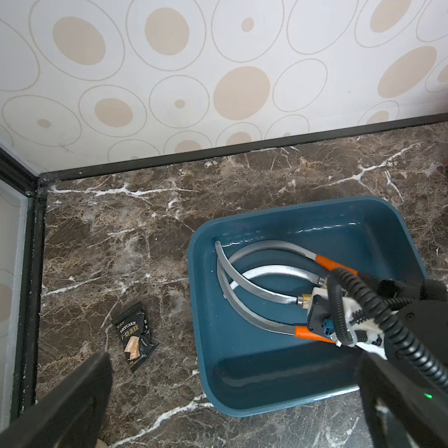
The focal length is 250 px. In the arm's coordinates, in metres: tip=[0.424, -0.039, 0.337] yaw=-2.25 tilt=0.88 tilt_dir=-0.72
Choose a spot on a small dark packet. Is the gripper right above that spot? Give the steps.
Small dark packet: pixel (132, 325)
Going straight down, the gripper lands at: (226, 346)
Gap right in the image: about -0.141 m
Gap up in the image: about 0.027 m
Image right, in the arm's axes = (cos(yaw), sin(yaw)) = (cos(-2.25), sin(-2.25)) = (-0.628, -0.778)
Image up, in the arm's axes = (-sin(yaw), cos(yaw)) = (0.778, -0.628)
Move = gap right * image right + gap up * image up = -0.141 * (-0.628, -0.778) + 0.027 * (0.778, -0.628) = (0.110, 0.093) m
Goal = tip + move = (0.424, -0.039) + (0.110, 0.093) = (0.534, 0.054) m
Distance to move = sqrt(0.110^2 + 0.093^2) = 0.144 m
Lined up (within 0.02 m)? 0.144 >= 0.02, so no
